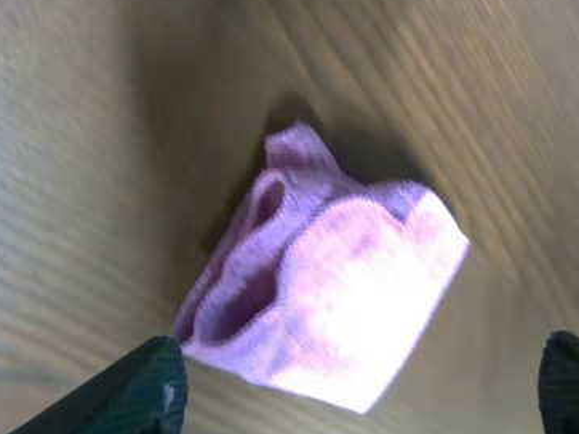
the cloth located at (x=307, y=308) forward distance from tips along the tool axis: 5 in
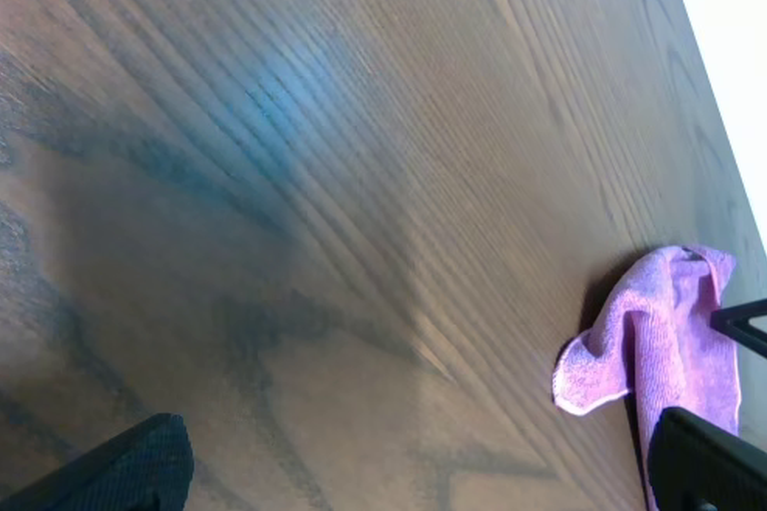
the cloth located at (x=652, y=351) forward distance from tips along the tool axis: 8 in
